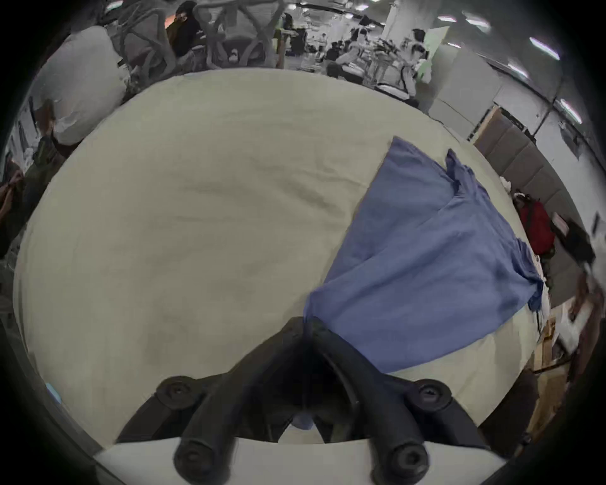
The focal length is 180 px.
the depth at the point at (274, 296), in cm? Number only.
12.8
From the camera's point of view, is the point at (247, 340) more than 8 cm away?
yes
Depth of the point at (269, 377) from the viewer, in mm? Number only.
66
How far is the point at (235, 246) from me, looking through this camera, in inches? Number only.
5.6
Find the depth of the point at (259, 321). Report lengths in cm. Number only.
11.7
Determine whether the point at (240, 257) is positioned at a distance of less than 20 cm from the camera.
yes
